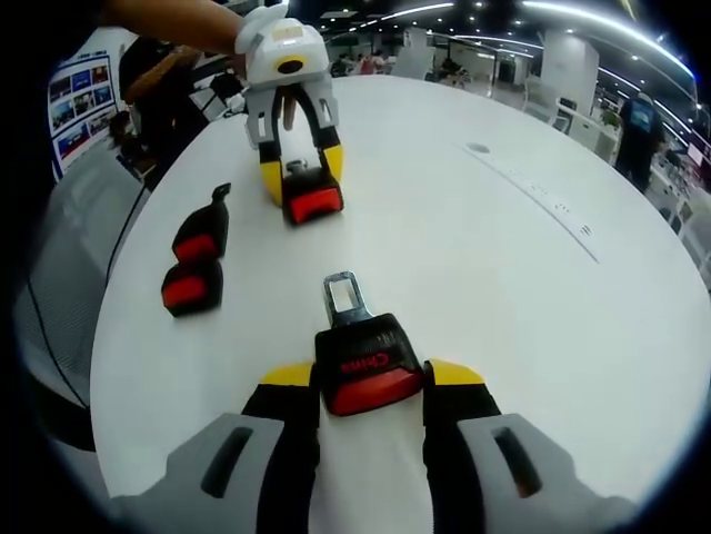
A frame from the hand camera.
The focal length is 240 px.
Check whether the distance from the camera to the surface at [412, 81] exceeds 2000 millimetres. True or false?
False
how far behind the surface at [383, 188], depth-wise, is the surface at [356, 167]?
My estimate is 38 millimetres.
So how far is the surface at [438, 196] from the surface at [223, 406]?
Straight line: 255 millimetres.
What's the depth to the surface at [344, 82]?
964 millimetres from the camera.
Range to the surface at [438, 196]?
I'd estimate 227 millimetres.
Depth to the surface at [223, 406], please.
Depth: 104 millimetres.
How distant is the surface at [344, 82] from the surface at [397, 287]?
That's roughly 1265 millimetres.
